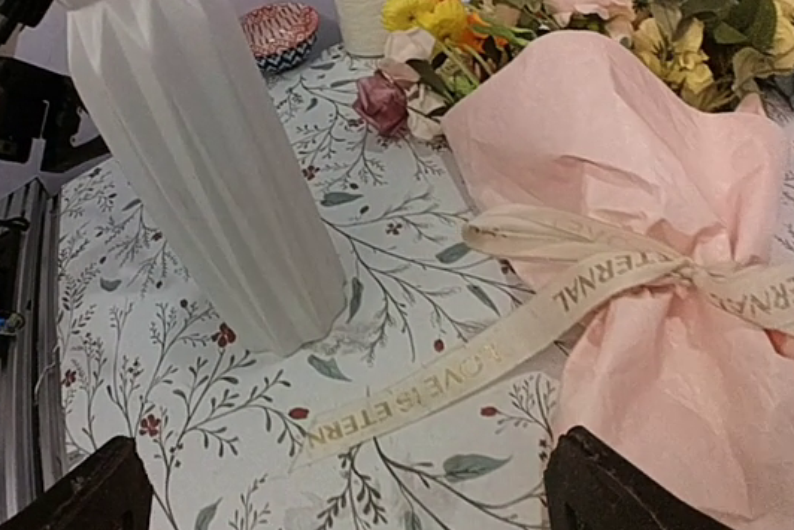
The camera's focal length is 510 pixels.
> Splitting the photo down the middle, which half would be wrong to throw away if the vase is needed, left or right?
[A] left
[B] right
[A]
> Trimming one side off the image so that the vase is cut out, which side goes, the left or right?
[A] right
[B] left
[B]
> Hit the pink wrapping paper @ <575, 130> from its right side, as seen in the image: would it move toward the picture's middle?
[A] no
[B] yes
[B]
